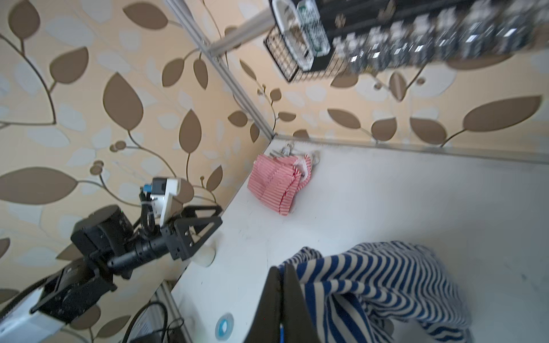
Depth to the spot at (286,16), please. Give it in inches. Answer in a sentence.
From where the picture was taken, the spot at (286,16) is about 11.3 in away.
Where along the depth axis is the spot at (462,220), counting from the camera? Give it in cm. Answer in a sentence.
Along the camera's viewing axis, the spot at (462,220) is 37.9 cm out.
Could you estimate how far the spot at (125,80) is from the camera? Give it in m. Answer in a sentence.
From the lens, the spot at (125,80) is about 0.584 m away.
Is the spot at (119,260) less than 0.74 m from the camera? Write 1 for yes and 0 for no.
1
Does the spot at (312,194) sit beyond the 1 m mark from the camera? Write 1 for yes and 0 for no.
0
